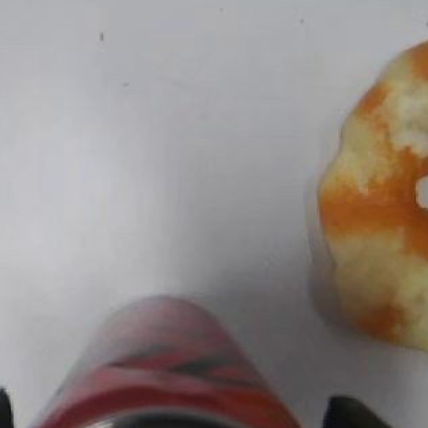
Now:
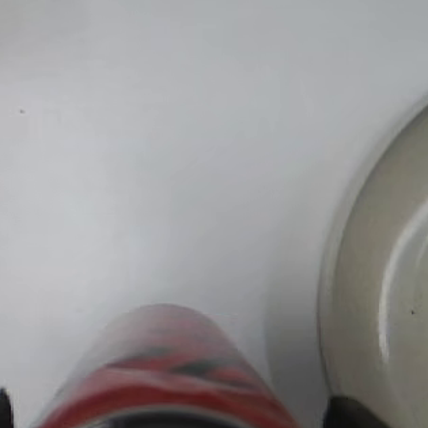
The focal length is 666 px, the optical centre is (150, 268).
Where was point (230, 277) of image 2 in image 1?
out of view
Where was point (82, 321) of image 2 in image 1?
out of view
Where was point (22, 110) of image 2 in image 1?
out of view
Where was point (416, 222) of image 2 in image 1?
out of view
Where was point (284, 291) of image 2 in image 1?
out of view
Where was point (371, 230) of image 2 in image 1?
out of view
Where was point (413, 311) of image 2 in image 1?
out of view
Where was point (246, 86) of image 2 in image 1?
out of view
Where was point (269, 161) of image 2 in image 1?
out of view
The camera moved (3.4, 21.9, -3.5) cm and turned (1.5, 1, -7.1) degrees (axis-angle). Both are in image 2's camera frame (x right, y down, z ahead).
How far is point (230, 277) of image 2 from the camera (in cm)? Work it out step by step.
Same point in image 1: out of view, so can't triangulate
Estimated depth: about 27.0 cm
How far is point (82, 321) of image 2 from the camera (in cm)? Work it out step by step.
Same point in image 1: out of view, so can't triangulate
Estimated depth: about 27.0 cm
